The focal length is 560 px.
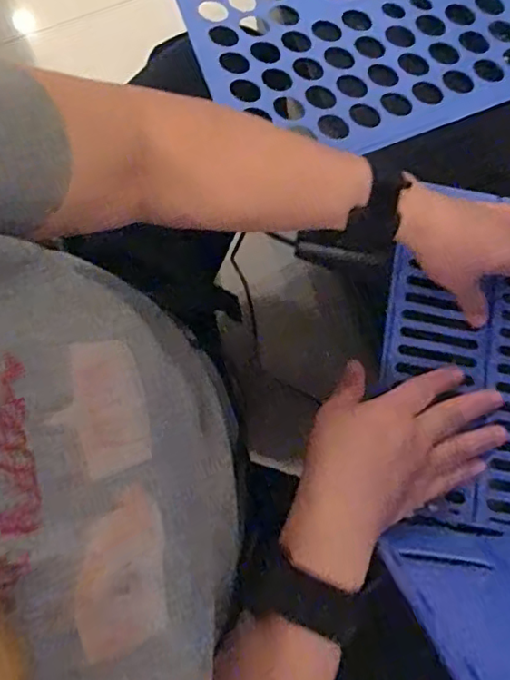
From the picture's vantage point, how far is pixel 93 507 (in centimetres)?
23.3

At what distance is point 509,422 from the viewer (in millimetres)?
442

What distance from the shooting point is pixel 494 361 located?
0.447 meters

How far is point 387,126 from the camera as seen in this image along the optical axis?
0.457 m

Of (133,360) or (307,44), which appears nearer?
(133,360)

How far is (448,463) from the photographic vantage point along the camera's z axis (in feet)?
1.386

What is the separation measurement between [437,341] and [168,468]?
0.840 feet

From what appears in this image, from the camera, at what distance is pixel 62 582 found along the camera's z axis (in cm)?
22.1

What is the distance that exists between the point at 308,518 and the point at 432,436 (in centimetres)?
11.0

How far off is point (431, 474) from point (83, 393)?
268 millimetres

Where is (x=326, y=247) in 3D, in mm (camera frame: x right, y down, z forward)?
(54, -72, 408)

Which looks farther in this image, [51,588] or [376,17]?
[376,17]

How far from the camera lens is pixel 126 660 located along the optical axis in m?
0.241

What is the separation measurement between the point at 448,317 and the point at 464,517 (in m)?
0.141

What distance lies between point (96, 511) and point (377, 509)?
21.0 cm

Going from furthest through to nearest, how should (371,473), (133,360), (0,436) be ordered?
(371,473) → (133,360) → (0,436)

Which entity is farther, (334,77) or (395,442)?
(334,77)

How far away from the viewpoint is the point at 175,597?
0.873 ft

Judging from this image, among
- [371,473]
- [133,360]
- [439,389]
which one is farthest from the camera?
[439,389]

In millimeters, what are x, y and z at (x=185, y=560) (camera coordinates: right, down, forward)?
(-28, 87, 278)

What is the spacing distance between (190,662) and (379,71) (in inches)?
17.08

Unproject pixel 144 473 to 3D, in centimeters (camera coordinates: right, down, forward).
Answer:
(-4.4, 4.9, 26.0)

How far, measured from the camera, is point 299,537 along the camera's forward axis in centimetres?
36.9
